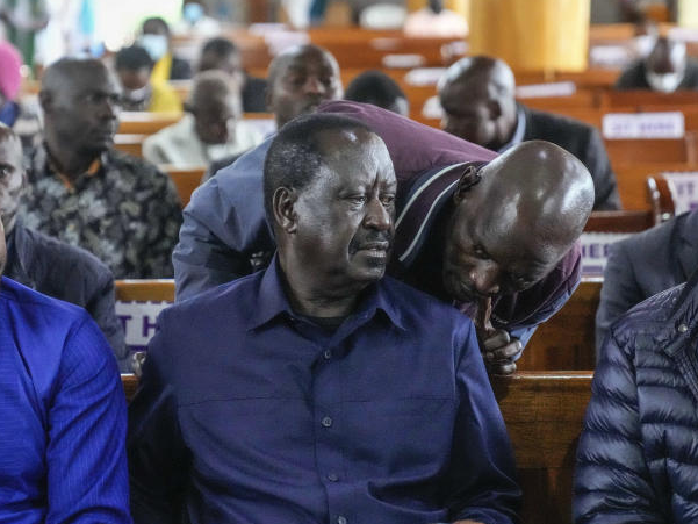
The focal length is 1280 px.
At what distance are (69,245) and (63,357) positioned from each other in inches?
42.5

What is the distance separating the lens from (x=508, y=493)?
233cm

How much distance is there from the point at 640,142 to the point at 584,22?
381cm

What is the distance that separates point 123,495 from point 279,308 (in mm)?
433

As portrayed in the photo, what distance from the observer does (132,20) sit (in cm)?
1840

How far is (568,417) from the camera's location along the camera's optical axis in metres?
2.66

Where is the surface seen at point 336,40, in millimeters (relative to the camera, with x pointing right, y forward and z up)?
(-127, 12684, 2201)

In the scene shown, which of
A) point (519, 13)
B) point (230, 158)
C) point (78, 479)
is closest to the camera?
point (78, 479)

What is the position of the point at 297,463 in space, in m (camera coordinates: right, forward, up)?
(-0.09, 2.32, -0.36)

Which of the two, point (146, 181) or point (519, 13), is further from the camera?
point (519, 13)

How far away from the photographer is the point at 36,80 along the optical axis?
11942 millimetres

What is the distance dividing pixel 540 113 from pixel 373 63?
700cm

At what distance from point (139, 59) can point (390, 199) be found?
632cm

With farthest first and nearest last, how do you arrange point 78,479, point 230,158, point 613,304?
point 230,158 → point 613,304 → point 78,479

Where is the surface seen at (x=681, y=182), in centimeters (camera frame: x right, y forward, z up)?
(133, 514, 32)

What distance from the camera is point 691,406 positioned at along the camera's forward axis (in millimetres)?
2227

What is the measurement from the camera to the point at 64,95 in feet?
14.2

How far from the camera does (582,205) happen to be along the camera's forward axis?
244cm

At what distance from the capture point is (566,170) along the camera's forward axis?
2.42 m

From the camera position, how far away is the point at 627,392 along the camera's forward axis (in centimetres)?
228

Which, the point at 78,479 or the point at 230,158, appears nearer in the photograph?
the point at 78,479

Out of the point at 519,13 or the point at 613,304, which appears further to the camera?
the point at 519,13

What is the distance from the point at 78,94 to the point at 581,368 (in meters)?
1.90
